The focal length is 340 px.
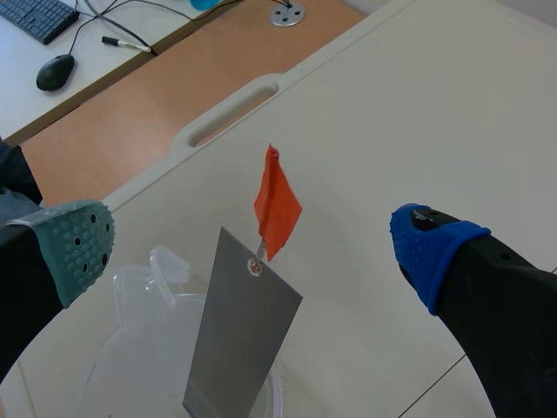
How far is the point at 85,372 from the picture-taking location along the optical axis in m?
0.243

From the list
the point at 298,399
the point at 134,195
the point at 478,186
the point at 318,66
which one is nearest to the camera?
the point at 298,399

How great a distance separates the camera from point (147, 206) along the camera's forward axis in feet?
0.952

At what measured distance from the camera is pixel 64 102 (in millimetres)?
696

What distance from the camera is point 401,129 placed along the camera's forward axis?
286 mm

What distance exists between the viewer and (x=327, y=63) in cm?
33.0

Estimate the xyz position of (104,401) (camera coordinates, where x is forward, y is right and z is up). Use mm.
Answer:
(161, -86, -93)

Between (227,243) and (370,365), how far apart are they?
0.140 m

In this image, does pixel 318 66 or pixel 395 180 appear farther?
pixel 318 66

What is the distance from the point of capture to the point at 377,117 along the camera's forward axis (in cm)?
29.5

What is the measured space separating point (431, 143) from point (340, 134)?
7.4 centimetres

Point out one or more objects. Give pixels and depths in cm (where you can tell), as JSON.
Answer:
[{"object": "orange handle", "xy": [276, 204]}, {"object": "plate", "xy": [239, 339], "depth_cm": 14.7}, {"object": "clear beaker", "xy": [130, 357]}]

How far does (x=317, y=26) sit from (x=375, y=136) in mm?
497

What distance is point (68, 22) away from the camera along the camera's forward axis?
2.639 ft

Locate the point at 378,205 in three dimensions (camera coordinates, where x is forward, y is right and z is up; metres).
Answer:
(0.261, 0.072, 0.001)

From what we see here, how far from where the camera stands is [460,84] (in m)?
0.295

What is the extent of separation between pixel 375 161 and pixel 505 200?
0.320 feet

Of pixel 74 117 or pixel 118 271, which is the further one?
pixel 74 117
